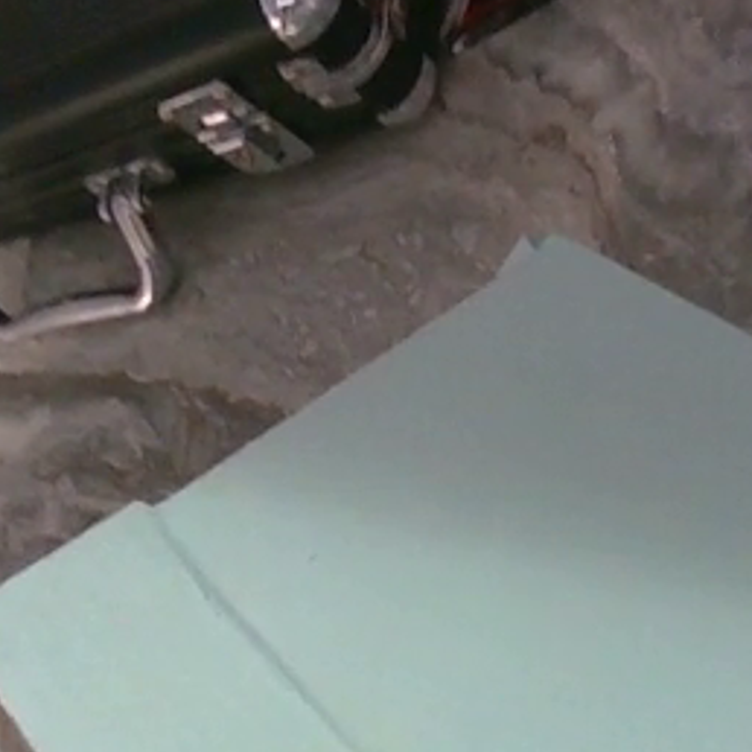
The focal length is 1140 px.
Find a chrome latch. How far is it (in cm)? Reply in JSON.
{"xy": [246, 135], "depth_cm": 31.8}
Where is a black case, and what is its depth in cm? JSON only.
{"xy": [77, 1], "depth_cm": 32.8}
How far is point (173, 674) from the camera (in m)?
0.181
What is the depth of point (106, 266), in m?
0.399
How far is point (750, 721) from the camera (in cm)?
16.1
